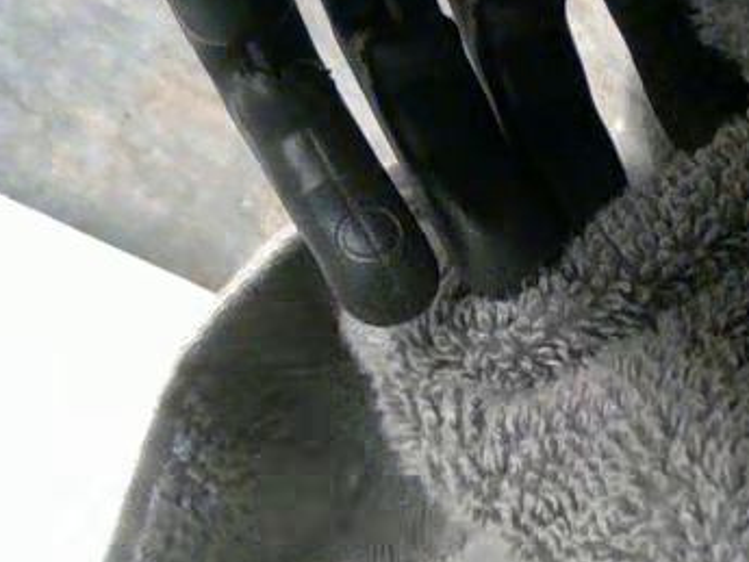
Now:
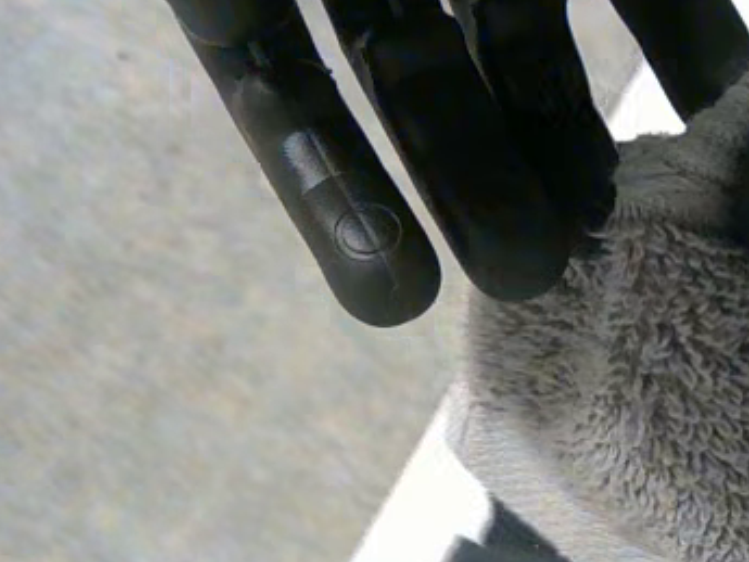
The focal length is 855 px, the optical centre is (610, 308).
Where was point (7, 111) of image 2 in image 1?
out of view
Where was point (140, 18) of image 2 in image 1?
out of view
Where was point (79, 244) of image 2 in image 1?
out of view
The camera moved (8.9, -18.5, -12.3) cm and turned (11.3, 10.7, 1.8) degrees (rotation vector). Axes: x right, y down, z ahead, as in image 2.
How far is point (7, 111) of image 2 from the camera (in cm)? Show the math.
In image 1: out of view, so can't triangulate
Estimated depth ≈ 54.5 cm
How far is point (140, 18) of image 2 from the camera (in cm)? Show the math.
In image 1: out of view, so can't triangulate
Estimated depth ≈ 57.0 cm
